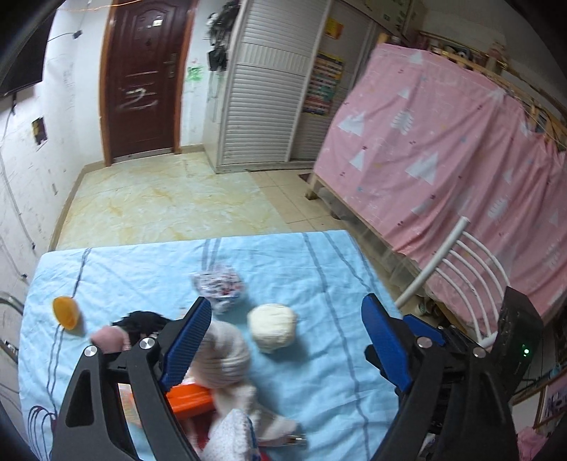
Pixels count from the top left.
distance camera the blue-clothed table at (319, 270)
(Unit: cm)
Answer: 32.2
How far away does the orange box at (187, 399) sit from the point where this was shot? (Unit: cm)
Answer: 12.9
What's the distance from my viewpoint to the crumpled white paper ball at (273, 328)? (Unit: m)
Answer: 0.207
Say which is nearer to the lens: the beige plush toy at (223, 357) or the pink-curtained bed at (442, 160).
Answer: beige plush toy
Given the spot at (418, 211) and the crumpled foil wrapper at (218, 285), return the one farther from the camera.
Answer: spot at (418, 211)
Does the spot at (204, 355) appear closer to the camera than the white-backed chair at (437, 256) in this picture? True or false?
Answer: True.
